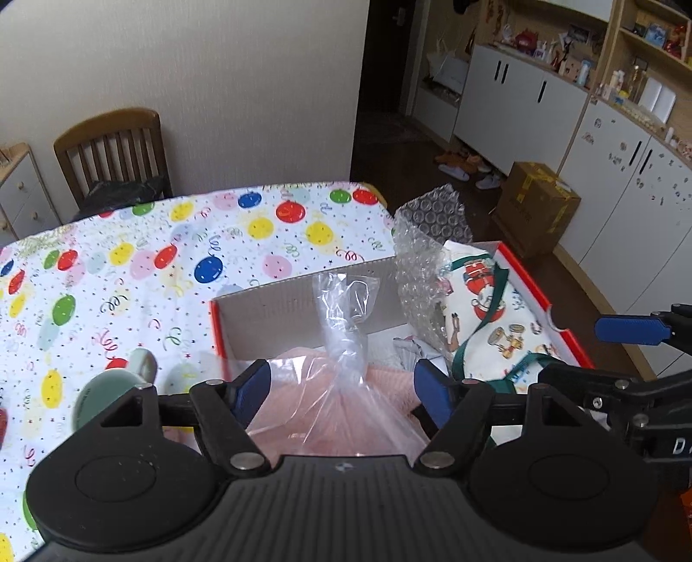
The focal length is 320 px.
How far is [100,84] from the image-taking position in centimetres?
67.0

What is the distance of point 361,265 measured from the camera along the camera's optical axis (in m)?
0.261

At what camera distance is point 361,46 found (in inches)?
36.21

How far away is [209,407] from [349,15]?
1205 millimetres

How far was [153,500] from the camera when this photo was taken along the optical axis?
0.135ft

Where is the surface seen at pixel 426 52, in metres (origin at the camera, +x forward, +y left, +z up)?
(2.203, -0.731, 2.051)

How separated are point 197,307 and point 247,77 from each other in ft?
3.018

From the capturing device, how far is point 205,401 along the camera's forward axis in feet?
0.276

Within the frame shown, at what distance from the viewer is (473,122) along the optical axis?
198.7 cm

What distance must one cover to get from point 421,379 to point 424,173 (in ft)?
7.137

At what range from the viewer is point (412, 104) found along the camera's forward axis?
260.2cm

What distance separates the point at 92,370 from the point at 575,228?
2.001 metres

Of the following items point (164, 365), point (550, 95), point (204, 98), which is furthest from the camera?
point (550, 95)

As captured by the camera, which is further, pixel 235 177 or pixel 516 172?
pixel 516 172

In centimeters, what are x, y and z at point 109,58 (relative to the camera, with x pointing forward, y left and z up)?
(62.0, 73.8, 72.8)

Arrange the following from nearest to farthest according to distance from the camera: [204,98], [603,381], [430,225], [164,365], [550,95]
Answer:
[603,381]
[430,225]
[164,365]
[204,98]
[550,95]

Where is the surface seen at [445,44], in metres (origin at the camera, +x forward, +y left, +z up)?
(2.063, -0.870, 2.052)

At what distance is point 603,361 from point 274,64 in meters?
1.885

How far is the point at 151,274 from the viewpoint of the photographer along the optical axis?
0.368 metres

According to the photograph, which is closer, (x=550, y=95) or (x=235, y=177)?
(x=235, y=177)

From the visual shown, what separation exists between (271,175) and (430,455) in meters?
1.288

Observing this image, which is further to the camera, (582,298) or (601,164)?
(582,298)

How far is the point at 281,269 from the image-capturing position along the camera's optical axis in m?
0.394
